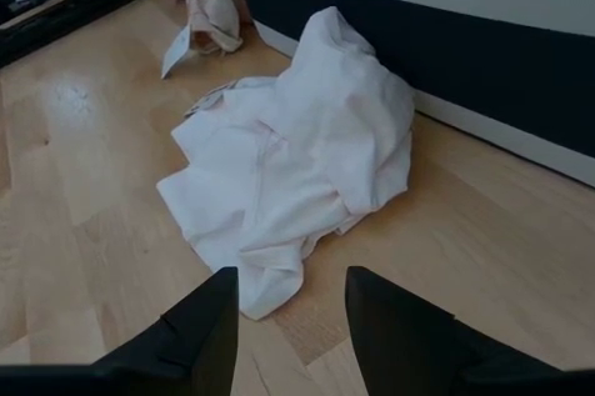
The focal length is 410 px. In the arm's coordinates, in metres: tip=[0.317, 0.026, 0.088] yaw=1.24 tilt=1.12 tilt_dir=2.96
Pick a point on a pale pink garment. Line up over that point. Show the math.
Pale pink garment: at (286, 161)
Where the gripper would land: (341, 394)
Offset right in the image: about -0.008 m
Offset up in the image: about 0.107 m
Image right, in the arm's axes = (cos(yaw), sin(yaw)) = (cos(1.24), sin(1.24)) = (0.325, 0.946)
Image up, in the arm's axes = (-sin(yaw), cos(yaw)) = (-0.946, 0.325)
Move = offset right * image right + offset up * image up = -0.008 * (0.325, 0.946) + 0.107 * (-0.946, 0.325) = (-0.104, 0.027) m
Target = tip + move = (0.317, 0.026) + (-0.104, 0.027) = (0.213, 0.053) m
Length of the move = sqrt((-0.104)^2 + 0.027^2) = 0.107 m
Lined up before moving (within 0.02 m)? 0.107 >= 0.02, so no
